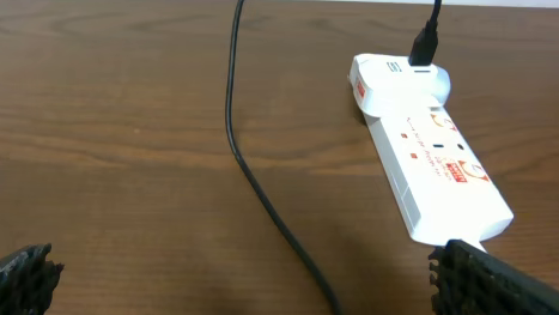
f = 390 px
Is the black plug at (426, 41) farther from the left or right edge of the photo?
left
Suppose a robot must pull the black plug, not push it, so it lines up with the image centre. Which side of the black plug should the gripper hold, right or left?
left
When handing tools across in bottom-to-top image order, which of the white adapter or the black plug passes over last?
the black plug
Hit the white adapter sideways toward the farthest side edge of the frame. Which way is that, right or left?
left
